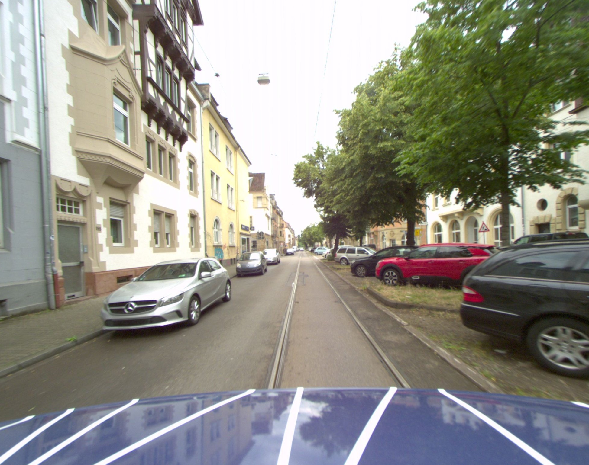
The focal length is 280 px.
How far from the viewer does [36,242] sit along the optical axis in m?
7.15

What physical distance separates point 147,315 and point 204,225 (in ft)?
47.7

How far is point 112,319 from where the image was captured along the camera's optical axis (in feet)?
16.6

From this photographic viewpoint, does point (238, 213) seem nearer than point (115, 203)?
No

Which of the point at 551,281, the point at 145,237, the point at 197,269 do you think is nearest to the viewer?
the point at 551,281

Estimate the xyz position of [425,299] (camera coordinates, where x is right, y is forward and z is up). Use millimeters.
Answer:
(3399, 6973, -1750)

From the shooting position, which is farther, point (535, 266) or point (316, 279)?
point (316, 279)

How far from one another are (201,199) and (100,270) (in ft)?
33.2

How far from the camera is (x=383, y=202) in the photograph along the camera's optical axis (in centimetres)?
1251

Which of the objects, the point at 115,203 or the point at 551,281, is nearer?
the point at 551,281

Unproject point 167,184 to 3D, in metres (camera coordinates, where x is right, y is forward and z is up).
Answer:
(-6.44, 14.37, 2.43)

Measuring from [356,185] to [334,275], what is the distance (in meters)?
5.61

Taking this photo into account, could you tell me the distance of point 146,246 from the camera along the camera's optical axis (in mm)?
11962

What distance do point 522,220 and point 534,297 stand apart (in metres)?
20.7

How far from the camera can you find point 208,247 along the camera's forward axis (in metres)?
19.6

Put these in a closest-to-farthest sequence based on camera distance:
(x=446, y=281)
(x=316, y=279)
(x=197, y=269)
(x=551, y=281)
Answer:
(x=551, y=281) → (x=197, y=269) → (x=446, y=281) → (x=316, y=279)

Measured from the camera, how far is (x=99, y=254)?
9.28m

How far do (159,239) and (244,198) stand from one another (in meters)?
18.4

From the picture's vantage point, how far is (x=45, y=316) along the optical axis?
6.98m

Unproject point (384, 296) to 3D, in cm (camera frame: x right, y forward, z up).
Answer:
(252, 755, -182)

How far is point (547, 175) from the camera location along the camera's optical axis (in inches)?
226

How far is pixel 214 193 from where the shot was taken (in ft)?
72.2

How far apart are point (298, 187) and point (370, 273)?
14.1m
